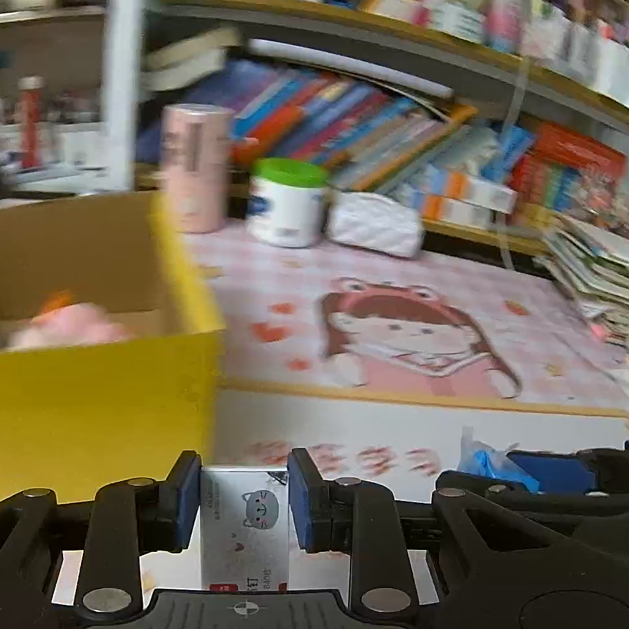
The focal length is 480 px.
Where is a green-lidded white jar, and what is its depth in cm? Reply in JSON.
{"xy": [287, 202], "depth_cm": 58.4}
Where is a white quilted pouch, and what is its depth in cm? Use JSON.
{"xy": [377, 221], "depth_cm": 62.0}
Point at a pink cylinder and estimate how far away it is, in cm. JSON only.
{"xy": [194, 166], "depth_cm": 57.2}
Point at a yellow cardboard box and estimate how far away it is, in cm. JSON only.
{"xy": [4, 397], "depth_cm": 20.6}
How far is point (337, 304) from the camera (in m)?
0.514
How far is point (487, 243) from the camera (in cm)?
71.2
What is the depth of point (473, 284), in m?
0.626
